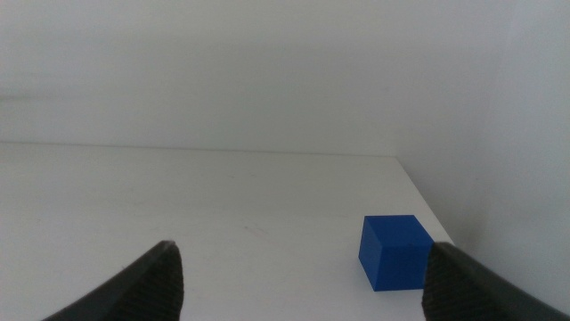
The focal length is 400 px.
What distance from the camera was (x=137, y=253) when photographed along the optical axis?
40.8cm

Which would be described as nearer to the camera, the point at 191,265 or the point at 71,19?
the point at 191,265

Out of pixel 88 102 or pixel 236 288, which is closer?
pixel 236 288

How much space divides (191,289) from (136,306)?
298mm

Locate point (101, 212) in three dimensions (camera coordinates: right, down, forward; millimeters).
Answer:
(-215, 62, 475)

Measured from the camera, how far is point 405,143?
66.7cm

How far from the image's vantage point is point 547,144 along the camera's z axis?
505 mm

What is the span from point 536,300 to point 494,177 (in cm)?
59.7

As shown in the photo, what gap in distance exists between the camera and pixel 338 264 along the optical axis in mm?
410

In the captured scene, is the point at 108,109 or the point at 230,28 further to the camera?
the point at 108,109

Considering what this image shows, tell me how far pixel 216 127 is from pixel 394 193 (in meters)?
0.29

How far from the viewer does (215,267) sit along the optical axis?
1.300 ft

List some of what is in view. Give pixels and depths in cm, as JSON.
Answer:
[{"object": "blue cube", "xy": [397, 252], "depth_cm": 35.5}]

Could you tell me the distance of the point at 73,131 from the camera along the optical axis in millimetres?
652

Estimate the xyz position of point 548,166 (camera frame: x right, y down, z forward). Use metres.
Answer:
(0.327, 0.008, 0.504)

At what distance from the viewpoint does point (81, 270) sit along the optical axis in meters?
0.38

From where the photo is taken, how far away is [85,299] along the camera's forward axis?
0.08 meters

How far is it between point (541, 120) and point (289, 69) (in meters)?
0.35
